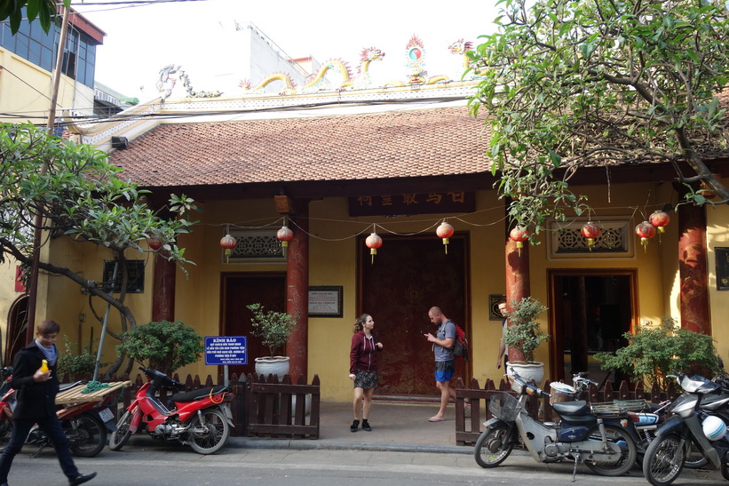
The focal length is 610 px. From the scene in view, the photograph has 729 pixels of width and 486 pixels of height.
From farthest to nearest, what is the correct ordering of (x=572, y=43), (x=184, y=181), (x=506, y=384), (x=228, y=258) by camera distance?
(x=228, y=258) → (x=184, y=181) → (x=506, y=384) → (x=572, y=43)

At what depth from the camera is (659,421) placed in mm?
6480

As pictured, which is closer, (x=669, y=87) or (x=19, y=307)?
(x=669, y=87)

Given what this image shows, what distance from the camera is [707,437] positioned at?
584 centimetres

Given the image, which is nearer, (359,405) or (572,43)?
(572,43)

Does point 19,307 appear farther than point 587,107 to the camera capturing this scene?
Yes

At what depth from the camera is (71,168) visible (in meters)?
8.25

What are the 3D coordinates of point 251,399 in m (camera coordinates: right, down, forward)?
(-1.43, 1.99, 7.72)

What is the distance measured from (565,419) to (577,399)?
1.75 feet

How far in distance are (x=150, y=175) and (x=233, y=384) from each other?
13.2ft

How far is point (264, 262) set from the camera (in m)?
11.5

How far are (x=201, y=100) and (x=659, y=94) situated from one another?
9.32 meters

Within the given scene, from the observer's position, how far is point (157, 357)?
8359mm

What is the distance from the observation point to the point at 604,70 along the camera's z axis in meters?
6.63

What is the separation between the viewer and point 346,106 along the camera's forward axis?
12.2m

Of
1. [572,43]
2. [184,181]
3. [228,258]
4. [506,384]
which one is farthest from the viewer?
[228,258]

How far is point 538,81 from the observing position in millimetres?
6082

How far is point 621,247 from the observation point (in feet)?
33.0

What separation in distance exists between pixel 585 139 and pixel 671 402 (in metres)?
3.02

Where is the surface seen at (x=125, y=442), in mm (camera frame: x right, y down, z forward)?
(-2872, 2402, 7301)

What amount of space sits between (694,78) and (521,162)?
186cm

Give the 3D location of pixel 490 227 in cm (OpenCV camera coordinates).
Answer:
(221, -28, 1064)

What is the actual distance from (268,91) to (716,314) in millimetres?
9254
